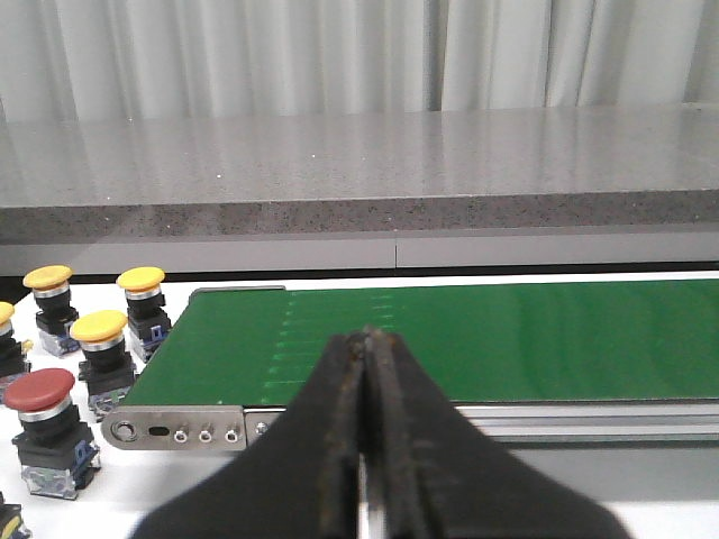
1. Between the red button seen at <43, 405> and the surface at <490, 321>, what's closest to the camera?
The red button seen at <43, 405>
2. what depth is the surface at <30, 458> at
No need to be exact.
34 centimeters
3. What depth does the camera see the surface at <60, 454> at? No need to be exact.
33 centimeters
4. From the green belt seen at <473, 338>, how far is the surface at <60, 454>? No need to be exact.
27 centimeters
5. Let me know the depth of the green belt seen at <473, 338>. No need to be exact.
37 centimeters
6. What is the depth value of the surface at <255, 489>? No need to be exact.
6 centimeters
